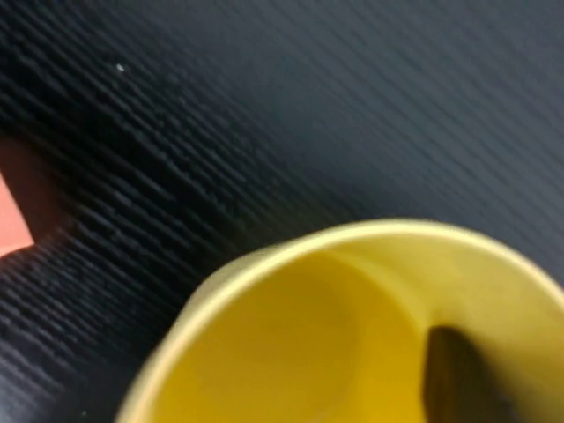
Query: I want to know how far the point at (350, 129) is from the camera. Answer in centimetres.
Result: 16.1 centimetres
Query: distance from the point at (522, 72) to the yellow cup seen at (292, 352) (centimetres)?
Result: 11.1 centimetres
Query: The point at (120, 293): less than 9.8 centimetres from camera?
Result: No
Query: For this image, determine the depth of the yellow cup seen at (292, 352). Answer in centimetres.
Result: 16.3 centimetres
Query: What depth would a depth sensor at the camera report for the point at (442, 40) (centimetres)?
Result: 16.2 centimetres
